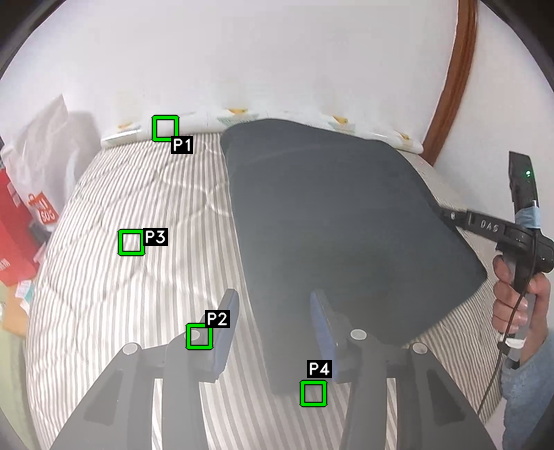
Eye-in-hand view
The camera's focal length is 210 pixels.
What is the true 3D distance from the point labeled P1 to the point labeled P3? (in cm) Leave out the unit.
27.6

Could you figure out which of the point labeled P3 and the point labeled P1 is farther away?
point labeled P1

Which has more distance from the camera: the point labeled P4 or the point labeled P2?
point labeled P4

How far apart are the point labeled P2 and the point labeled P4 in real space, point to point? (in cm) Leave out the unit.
11.2

